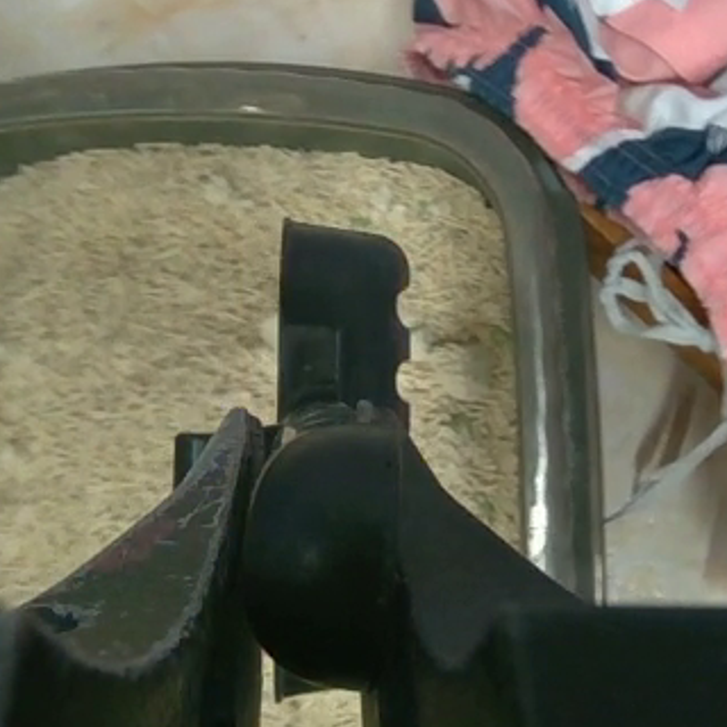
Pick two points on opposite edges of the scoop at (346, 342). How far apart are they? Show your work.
Physical size ~ 2.7 cm
Edge pixels: (278, 337), (407, 347)
Apparent size = sqrt((407 - 278)**2 + (347 - 337)**2) = 129 px
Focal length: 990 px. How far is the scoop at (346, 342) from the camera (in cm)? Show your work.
Distance = focal length * physical size / apparent size = 990 * 2.7 / 129 = 20.7 cm
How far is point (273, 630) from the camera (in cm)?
10.0
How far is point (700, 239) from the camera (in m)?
0.328
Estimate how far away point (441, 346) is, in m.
0.372
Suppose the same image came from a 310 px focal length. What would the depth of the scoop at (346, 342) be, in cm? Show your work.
Distance = focal length * physical size / apparent size = 310 * 2.7 / 129 = 6.5 cm
